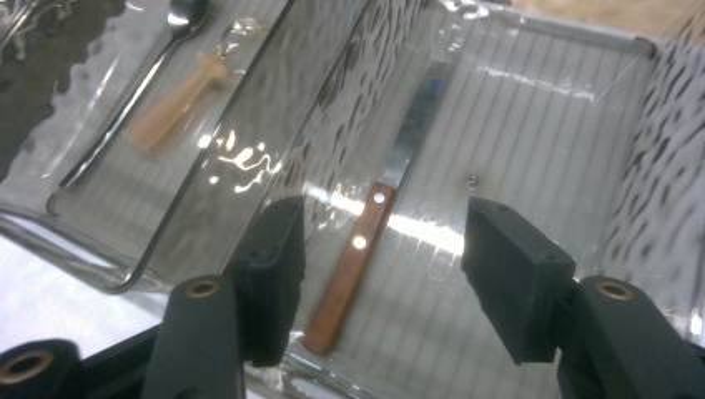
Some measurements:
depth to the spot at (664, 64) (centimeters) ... 20.6
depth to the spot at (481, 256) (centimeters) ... 9.2
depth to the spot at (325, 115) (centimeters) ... 16.9
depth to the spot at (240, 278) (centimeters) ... 7.0
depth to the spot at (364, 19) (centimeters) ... 17.2
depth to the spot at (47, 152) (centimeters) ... 23.9
